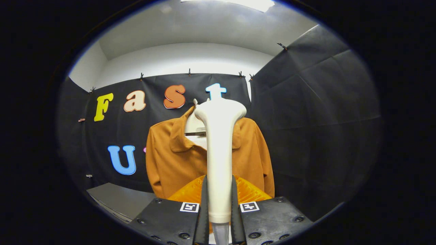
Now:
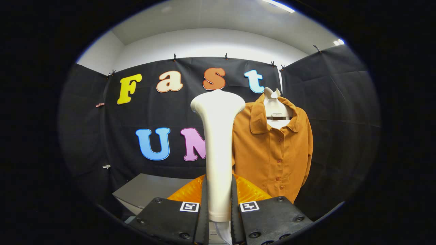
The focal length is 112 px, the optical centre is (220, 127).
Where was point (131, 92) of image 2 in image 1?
[104, 111]
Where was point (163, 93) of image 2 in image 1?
[129, 112]
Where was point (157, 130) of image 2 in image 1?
[124, 148]
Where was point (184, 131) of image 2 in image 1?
[145, 149]
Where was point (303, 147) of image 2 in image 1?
[251, 166]
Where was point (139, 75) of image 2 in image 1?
[111, 94]
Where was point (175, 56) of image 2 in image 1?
[142, 75]
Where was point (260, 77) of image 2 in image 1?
[224, 90]
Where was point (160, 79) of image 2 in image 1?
[127, 98]
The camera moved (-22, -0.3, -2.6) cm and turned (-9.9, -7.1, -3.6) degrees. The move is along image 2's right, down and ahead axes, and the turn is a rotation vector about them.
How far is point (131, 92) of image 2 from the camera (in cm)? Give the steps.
In image 1: (104, 111)
Lens distortion: too large to triangulate
Depth ≈ 75.2 cm
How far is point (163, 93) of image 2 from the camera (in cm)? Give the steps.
In image 1: (129, 112)
Lens distortion: too large to triangulate
Depth ≈ 82.6 cm
